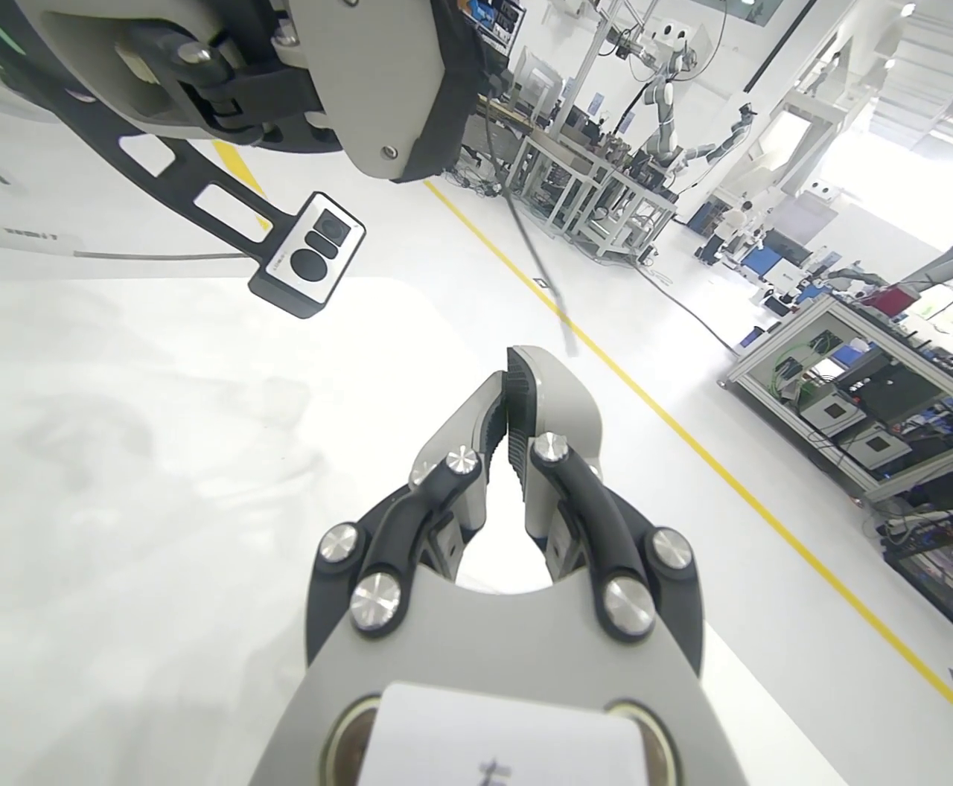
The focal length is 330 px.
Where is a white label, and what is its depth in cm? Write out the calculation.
Position in the image: (432, 735)
Edge pixels: (371, 734), (639, 734)
Apparent size = 639 - 371 = 268 px
True size: about 3.5 cm
Depth = focal length * true size / apparent size = 330 * 3.5 / 268 = 4.3 cm
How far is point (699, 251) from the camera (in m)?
5.756
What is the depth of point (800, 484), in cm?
222.0
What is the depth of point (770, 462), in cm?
224.9
